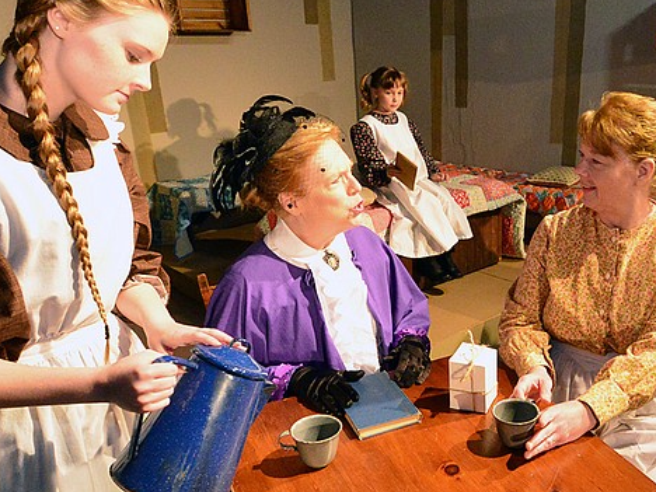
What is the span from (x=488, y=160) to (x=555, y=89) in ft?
2.54

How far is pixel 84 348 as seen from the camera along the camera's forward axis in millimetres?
1131

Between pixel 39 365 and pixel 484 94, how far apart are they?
4355mm

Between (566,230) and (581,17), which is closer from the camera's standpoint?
(566,230)

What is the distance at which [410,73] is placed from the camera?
5.36 m

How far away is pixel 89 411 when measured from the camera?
45.4 inches

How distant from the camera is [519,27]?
14.8ft

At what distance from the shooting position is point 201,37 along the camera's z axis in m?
4.59

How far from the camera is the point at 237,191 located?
5.44 ft

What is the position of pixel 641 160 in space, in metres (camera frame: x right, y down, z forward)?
(0.74, -0.20, 1.46)

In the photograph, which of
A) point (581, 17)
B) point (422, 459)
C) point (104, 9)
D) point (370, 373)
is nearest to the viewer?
point (104, 9)

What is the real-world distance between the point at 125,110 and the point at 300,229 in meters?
3.06

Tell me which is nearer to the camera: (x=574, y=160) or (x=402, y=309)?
(x=402, y=309)

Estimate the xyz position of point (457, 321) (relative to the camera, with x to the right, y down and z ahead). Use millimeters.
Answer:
(645, 376, 3082)

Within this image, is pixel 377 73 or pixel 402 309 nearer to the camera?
pixel 402 309

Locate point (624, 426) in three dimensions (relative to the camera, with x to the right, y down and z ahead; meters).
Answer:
(0.75, 0.46, 1.54)

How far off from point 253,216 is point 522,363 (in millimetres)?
3058

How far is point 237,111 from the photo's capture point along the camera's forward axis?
4.91m

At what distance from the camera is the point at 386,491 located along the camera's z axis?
1131mm

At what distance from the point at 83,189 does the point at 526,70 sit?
4.08m

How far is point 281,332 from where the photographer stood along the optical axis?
1.61 m

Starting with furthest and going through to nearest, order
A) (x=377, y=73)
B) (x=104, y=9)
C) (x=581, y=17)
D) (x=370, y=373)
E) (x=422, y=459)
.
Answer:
(x=581, y=17) → (x=377, y=73) → (x=370, y=373) → (x=422, y=459) → (x=104, y=9)

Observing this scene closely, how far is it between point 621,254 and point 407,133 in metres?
2.24
